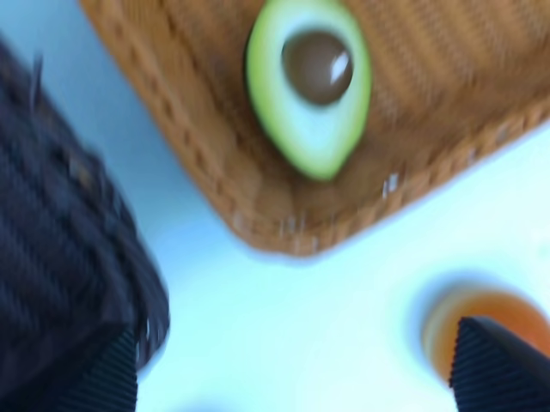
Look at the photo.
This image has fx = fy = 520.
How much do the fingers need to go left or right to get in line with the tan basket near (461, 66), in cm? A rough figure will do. 9 centimeters right
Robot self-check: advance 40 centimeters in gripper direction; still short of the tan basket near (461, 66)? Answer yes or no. no
